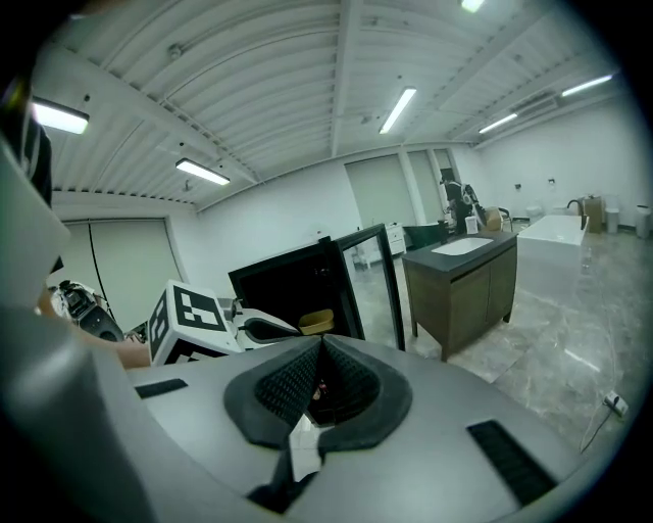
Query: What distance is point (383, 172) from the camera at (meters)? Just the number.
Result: 3.610
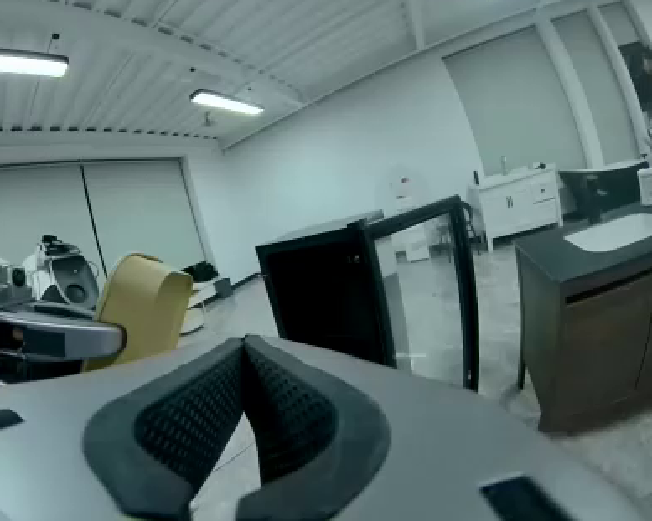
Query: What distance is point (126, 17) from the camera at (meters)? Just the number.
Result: 0.935
